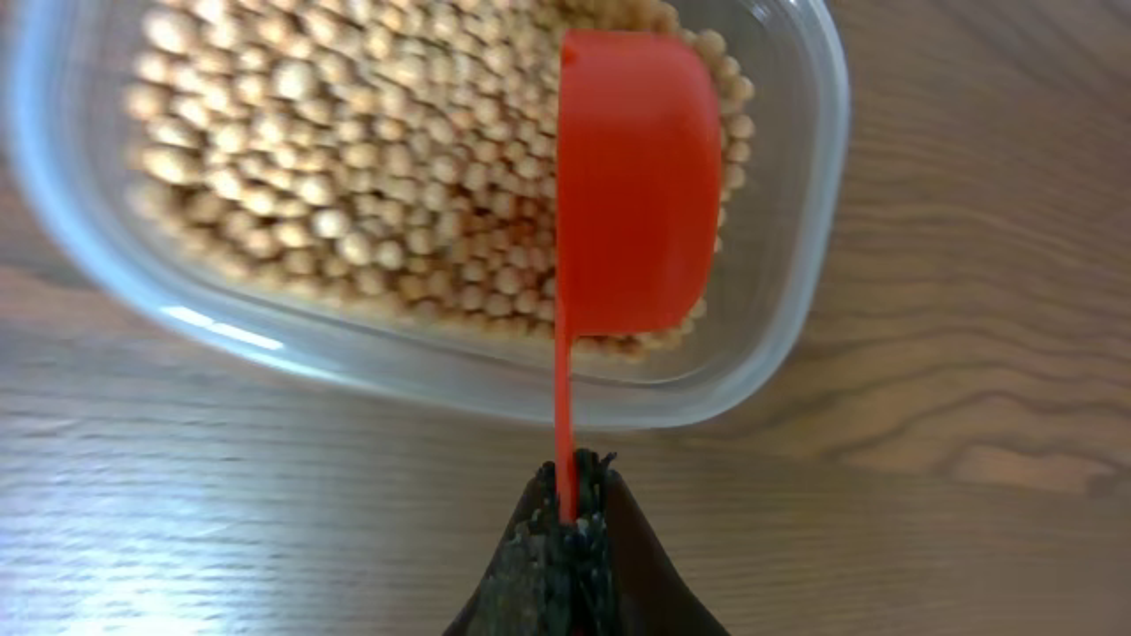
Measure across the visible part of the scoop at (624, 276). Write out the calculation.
True size ≈ 2.9 cm
Endpoints: (556, 275), (707, 278)
Size in pixels = √((707 − 556)² + (278 − 275)²) = 151 px
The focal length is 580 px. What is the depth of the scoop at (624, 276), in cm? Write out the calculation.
Depth = focal length × true size / size in pixels = 580 × 2.9 / 151 = 11.1 cm
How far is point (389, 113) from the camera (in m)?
0.131
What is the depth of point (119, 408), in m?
0.157
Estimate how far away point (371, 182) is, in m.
0.129
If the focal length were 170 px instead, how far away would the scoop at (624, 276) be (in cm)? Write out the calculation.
Depth = focal length × true size / size in pixels = 170 × 2.9 / 151 = 3.3 cm
